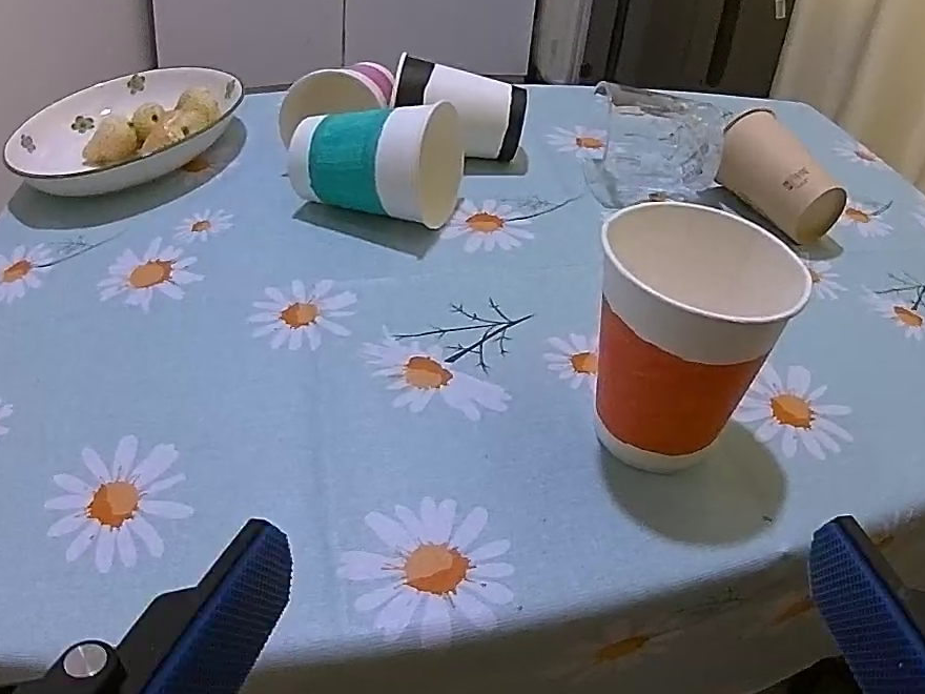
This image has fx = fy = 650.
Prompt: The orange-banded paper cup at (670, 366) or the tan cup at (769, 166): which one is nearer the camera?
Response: Pretty sure it's the orange-banded paper cup.

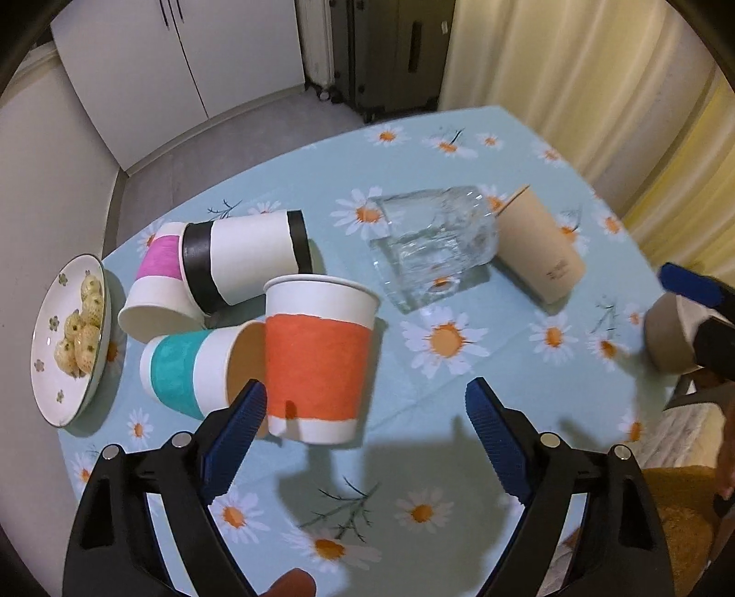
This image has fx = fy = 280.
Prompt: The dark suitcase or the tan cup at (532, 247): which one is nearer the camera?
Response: Pretty sure it's the tan cup.

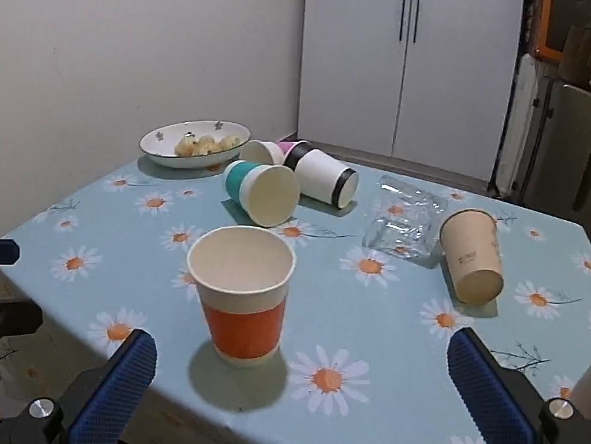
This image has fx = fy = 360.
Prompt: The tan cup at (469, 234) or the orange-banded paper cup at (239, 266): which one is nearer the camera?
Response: Pretty sure it's the orange-banded paper cup.

